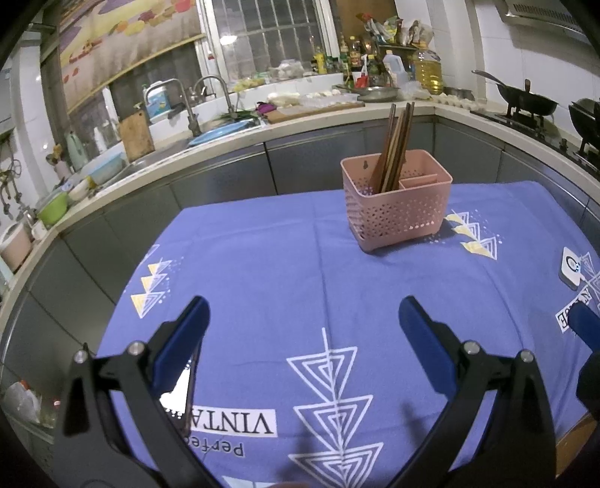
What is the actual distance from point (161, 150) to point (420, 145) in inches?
50.81

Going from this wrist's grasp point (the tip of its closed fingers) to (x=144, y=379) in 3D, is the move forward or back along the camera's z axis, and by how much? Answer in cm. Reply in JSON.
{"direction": "back", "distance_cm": 8.2}

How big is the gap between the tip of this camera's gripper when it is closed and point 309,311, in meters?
0.18

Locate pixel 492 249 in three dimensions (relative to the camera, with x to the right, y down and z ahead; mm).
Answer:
(327, 21, 302)

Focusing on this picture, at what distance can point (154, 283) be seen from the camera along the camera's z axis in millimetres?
374

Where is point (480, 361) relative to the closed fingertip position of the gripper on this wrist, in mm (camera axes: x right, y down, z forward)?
(62, 8, -76)

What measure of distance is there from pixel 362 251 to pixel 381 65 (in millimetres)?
1159

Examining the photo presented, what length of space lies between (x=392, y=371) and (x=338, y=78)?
1.38 metres

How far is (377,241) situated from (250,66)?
54.03 inches

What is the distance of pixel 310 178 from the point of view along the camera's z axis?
2.835 ft

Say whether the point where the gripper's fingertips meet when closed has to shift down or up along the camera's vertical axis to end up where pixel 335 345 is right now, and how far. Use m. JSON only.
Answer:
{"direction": "down", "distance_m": 0.094}

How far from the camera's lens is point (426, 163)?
1.166ft

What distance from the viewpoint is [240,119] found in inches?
40.14

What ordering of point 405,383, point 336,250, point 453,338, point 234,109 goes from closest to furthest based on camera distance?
point 453,338
point 405,383
point 336,250
point 234,109

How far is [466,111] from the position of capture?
0.68m

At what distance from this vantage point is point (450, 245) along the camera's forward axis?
1.095ft

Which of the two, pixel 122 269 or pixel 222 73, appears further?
pixel 222 73

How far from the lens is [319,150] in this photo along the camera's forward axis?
809 millimetres

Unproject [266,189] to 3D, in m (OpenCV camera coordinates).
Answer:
(-0.140, -0.181, 0.847)

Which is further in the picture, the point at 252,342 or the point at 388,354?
the point at 252,342

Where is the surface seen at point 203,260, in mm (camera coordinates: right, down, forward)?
(-190, 43, 405)

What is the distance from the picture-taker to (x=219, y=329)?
291 millimetres

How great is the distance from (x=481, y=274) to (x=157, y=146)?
57.82 inches

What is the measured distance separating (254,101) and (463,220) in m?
1.14

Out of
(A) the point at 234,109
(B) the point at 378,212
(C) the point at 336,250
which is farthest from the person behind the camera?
(A) the point at 234,109

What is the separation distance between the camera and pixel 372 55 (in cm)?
92.5

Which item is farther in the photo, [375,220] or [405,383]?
[375,220]
